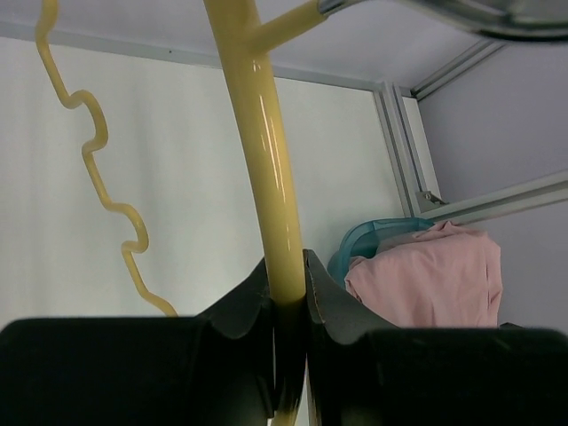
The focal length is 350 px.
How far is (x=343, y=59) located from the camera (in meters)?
0.649

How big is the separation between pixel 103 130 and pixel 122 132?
0.023 metres

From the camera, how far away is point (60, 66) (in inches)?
17.81

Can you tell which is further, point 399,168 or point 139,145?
point 399,168

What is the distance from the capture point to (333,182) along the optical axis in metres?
0.620

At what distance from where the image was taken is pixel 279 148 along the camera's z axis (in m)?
0.104

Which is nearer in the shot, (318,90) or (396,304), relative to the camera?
(396,304)

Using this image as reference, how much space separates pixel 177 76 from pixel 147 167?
15.6cm

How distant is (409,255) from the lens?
50.0cm

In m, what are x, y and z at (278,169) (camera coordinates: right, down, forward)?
(-0.003, -0.013, 0.103)

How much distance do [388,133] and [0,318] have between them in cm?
66.8

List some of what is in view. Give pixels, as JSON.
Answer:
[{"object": "yellow hanger", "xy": [259, 133]}]

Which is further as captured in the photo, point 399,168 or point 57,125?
point 399,168

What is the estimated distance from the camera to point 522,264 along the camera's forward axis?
25.72 inches

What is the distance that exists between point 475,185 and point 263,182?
0.739 meters

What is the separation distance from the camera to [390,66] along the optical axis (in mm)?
703

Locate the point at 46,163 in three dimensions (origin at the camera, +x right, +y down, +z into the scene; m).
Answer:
(-0.296, -0.061, 0.420)

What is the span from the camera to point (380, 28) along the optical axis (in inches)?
23.05
